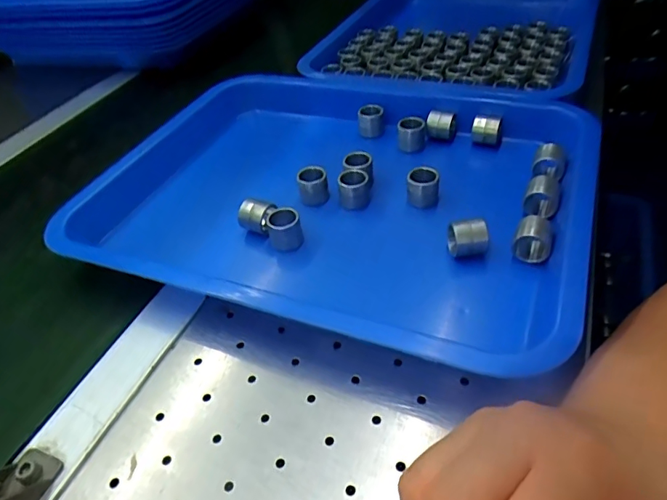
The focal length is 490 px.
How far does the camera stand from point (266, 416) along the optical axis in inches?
11.02

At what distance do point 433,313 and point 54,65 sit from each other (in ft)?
2.482

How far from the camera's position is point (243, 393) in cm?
29.3

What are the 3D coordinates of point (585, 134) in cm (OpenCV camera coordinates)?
(20.8, -9.5, 40.5)

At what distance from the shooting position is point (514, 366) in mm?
250

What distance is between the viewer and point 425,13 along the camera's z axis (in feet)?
2.575

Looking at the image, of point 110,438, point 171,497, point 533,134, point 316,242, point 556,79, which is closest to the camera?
point 171,497

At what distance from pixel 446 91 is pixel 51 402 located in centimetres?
42.0

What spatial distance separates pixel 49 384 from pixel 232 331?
0.411 feet

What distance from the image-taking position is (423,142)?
1.539 ft

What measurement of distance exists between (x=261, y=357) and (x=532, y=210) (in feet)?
0.743

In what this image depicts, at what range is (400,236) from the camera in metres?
0.380

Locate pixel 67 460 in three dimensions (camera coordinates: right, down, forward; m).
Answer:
(-0.148, 0.117, 0.274)

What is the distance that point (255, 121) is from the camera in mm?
549

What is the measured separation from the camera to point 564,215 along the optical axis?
35.1cm

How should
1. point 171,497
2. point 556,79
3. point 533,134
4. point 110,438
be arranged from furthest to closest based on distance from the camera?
point 556,79
point 533,134
point 110,438
point 171,497

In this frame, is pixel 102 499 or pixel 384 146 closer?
pixel 102 499

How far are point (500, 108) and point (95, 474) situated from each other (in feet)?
1.392

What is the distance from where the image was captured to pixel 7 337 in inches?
14.21

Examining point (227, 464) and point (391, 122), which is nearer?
point (227, 464)

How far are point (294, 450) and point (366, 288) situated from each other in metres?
0.131

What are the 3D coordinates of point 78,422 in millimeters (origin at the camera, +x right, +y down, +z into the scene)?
(-150, 101, 289)

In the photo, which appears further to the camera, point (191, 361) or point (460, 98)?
point (460, 98)
